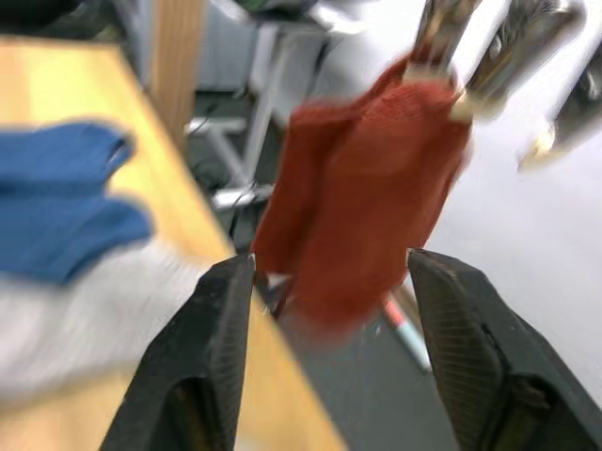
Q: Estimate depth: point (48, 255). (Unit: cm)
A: That's 23.1 cm.
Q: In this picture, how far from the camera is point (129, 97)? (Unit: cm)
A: I'd estimate 40.7 cm.
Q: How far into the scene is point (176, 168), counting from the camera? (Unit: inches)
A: It's 13.7 in away.
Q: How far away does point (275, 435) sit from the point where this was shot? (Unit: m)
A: 0.203 m from the camera.
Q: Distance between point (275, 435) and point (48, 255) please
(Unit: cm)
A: Estimated: 17.8 cm.
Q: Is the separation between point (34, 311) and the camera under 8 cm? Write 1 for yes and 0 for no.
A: 0
